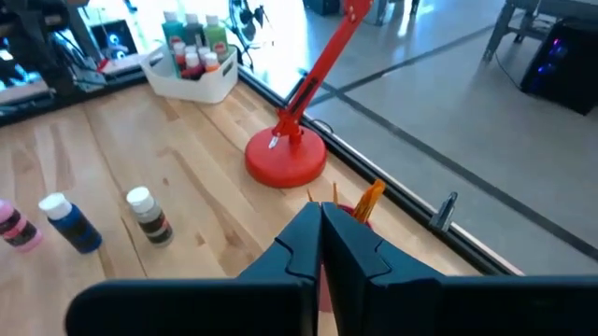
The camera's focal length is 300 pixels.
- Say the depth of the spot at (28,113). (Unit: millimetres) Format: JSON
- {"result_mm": 657}
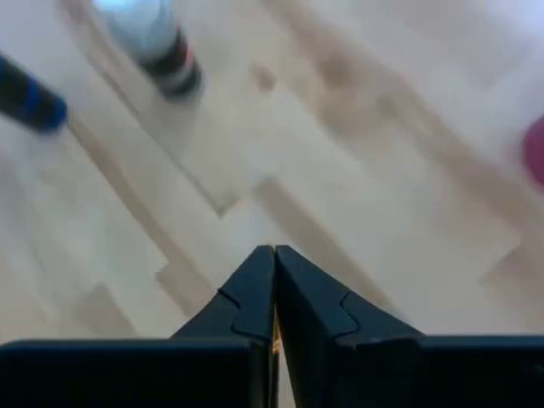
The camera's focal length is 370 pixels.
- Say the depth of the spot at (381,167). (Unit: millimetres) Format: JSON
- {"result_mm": 233}
